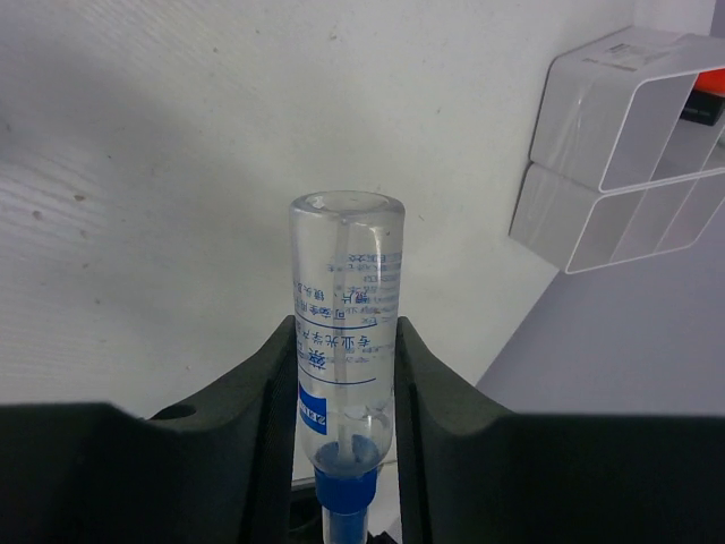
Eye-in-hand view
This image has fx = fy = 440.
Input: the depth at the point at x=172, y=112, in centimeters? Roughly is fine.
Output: around 18 centimeters
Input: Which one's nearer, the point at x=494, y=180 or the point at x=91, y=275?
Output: the point at x=91, y=275
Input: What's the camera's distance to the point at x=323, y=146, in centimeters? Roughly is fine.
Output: around 24 centimeters
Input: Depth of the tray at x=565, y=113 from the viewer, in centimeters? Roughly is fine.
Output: around 36 centimeters
